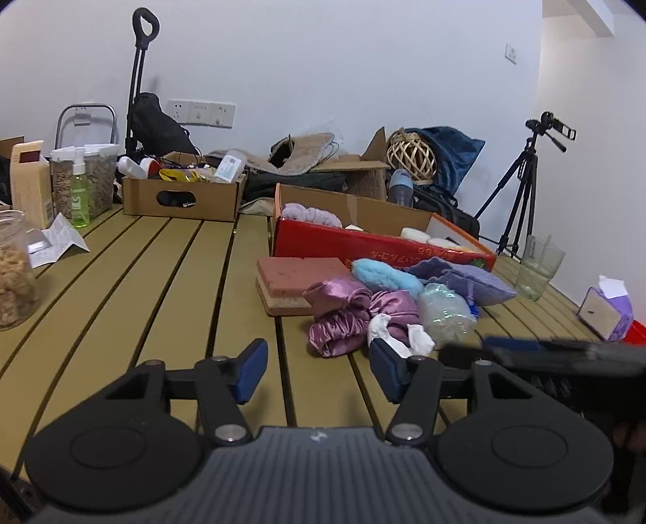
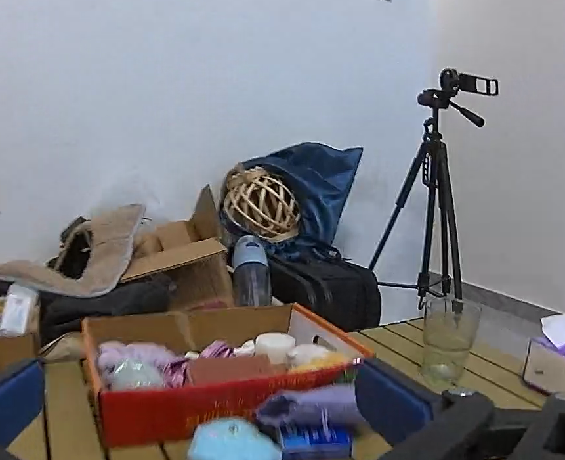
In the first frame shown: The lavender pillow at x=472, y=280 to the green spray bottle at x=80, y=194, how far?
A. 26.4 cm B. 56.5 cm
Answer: B. 56.5 cm
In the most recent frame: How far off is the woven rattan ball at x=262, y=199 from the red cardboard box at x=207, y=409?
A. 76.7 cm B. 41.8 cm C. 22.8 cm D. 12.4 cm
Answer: A. 76.7 cm
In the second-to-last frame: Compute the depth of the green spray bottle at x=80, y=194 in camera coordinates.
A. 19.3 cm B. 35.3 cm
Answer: B. 35.3 cm
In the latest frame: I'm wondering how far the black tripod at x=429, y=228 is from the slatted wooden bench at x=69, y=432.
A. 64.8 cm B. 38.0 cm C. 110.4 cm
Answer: C. 110.4 cm
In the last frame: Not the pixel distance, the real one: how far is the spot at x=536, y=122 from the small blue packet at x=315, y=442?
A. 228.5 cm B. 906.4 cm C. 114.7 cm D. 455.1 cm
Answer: A. 228.5 cm
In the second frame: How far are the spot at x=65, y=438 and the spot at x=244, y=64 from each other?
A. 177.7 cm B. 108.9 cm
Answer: B. 108.9 cm
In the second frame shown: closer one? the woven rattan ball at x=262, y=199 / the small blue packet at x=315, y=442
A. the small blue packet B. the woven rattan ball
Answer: A. the small blue packet
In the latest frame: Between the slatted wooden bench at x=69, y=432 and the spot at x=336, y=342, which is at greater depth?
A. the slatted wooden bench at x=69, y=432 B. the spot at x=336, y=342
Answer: B. the spot at x=336, y=342
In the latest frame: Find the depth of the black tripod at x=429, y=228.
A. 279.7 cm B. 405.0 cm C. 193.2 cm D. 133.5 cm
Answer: D. 133.5 cm
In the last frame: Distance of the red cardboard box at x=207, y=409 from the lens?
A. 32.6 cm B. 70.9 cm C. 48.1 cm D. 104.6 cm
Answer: C. 48.1 cm
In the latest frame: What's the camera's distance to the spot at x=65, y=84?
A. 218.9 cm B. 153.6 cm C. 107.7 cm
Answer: C. 107.7 cm
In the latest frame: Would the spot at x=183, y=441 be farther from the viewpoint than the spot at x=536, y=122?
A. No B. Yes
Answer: A. No
